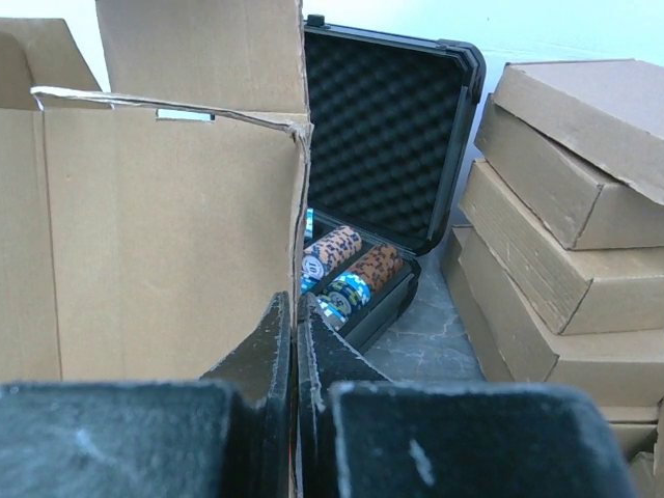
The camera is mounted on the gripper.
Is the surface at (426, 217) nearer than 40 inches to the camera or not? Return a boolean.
True

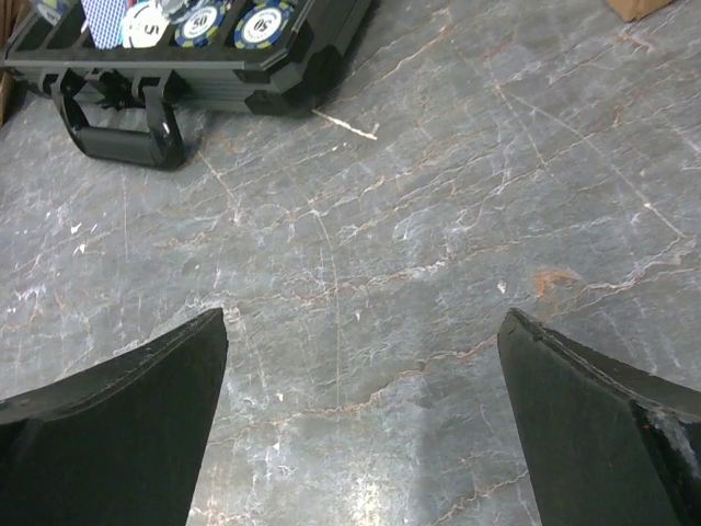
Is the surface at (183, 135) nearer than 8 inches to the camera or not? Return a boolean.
False

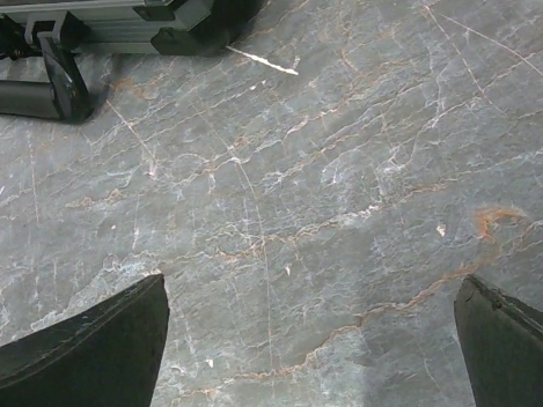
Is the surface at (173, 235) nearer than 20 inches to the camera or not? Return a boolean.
True

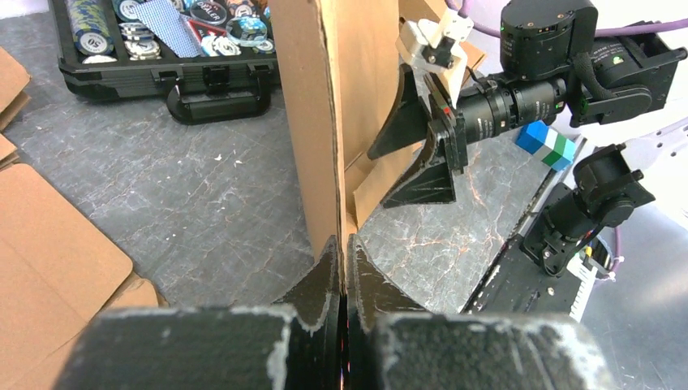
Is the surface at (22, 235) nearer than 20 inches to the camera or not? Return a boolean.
True

